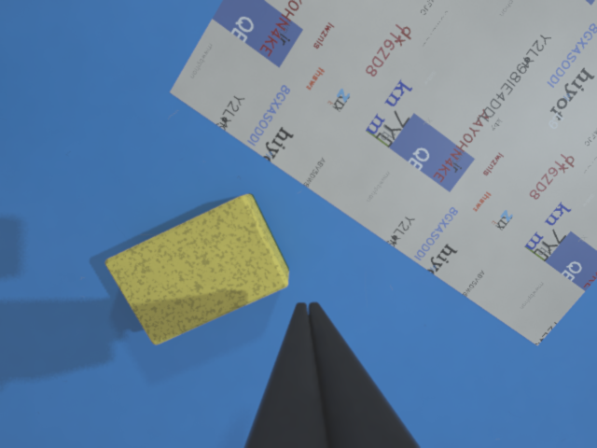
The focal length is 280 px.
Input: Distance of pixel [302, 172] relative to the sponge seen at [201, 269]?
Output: 8 cm
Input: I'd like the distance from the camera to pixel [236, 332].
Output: 19 cm
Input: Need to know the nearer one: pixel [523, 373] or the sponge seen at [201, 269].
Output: the sponge seen at [201, 269]
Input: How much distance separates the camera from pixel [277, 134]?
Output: 17 cm
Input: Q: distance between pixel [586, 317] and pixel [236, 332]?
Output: 24 cm
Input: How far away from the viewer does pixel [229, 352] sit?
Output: 20 cm
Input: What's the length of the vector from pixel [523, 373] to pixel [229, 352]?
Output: 21 cm
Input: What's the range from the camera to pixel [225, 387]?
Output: 20 cm
